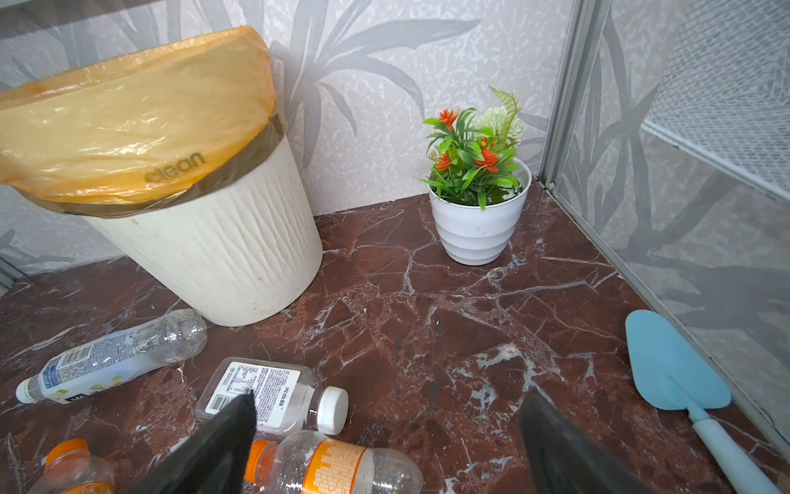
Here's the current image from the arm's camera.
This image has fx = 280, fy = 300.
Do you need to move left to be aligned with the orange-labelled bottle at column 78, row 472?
yes
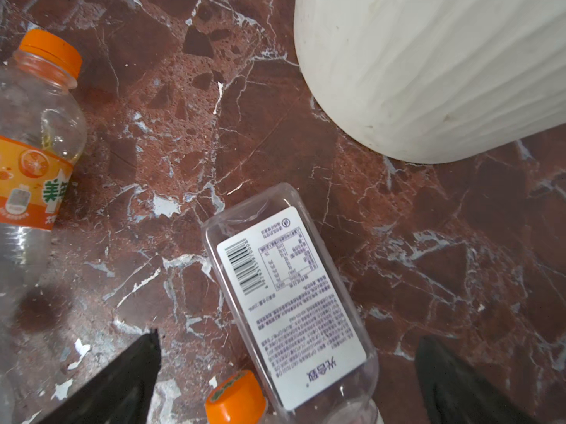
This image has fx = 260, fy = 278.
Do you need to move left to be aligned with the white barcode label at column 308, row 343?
no
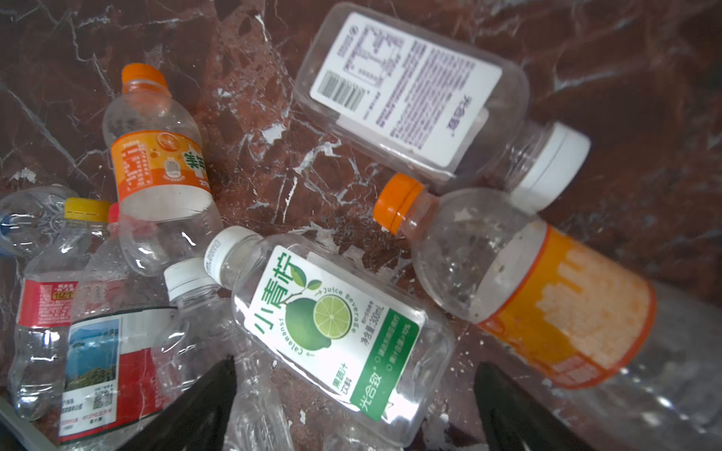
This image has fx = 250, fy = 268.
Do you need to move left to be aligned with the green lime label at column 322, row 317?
yes
